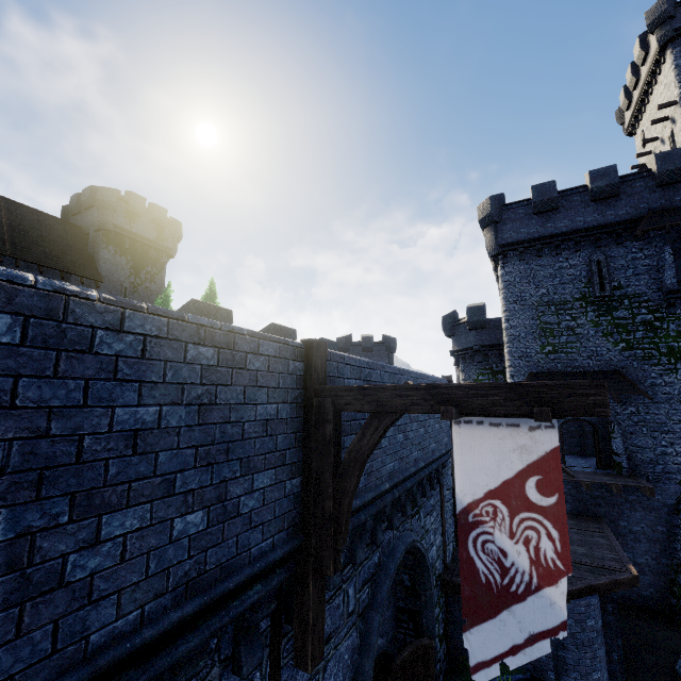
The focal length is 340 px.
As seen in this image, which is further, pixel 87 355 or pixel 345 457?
pixel 345 457

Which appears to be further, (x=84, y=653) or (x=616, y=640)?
(x=616, y=640)

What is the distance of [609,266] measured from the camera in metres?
19.9

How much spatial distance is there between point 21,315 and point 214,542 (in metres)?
2.45

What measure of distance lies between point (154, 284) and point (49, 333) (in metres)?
35.3

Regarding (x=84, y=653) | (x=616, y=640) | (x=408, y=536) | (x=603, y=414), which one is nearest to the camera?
(x=84, y=653)

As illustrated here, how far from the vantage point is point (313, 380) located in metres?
4.61

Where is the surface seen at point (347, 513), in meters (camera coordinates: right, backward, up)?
(0.08, -4.18, -2.12)

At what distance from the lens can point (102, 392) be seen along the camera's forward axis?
2.46 metres

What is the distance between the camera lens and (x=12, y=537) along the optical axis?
1980 millimetres

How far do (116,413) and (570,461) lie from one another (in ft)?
86.9

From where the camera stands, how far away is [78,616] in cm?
223

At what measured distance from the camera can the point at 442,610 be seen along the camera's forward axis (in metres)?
11.8

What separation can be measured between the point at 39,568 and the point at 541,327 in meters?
23.9

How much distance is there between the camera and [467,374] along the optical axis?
28.5 metres

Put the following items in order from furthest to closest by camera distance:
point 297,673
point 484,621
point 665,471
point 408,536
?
point 665,471 > point 408,536 > point 297,673 > point 484,621

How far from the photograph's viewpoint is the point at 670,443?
17516mm

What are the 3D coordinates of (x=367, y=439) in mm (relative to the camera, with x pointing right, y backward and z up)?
(330, -4141, -1210)

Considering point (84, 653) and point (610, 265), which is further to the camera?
point (610, 265)

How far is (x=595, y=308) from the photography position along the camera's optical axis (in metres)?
19.9

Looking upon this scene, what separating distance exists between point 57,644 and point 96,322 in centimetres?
205

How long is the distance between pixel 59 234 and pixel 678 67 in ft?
160

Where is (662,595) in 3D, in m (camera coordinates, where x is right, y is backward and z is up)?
(15.85, -16.77, -12.55)
